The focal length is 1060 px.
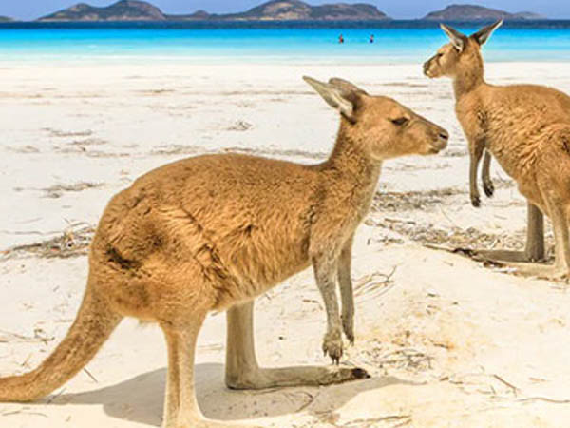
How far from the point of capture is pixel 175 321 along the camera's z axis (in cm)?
280

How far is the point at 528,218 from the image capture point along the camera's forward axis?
5.21 m

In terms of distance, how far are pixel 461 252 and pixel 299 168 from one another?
2.45m

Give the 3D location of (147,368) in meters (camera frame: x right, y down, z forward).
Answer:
(-0.48, 0.54, 3.77)

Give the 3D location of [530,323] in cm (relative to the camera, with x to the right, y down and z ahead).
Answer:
(97, 43, 413)

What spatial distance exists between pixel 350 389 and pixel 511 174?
6.04 feet

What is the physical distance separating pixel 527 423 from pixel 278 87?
52.6ft

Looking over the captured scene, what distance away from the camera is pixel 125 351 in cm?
398

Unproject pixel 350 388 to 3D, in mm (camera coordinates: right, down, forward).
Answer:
(216, 572, 3488)

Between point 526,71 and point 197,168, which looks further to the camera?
point 526,71

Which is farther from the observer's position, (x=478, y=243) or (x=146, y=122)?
(x=146, y=122)

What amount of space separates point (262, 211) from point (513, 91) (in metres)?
2.47

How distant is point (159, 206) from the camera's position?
285cm

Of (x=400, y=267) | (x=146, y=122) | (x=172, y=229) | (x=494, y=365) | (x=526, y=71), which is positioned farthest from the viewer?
(x=526, y=71)

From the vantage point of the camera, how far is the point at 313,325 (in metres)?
4.27

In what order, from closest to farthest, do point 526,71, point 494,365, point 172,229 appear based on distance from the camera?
point 172,229 < point 494,365 < point 526,71

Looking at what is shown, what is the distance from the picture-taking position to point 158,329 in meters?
4.31

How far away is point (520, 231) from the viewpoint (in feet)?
20.4

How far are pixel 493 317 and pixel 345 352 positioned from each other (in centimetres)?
69

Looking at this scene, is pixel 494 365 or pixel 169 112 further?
pixel 169 112

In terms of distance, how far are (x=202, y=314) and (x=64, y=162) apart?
22.2ft

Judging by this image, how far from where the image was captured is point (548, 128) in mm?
4747

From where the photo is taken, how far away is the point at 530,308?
170 inches
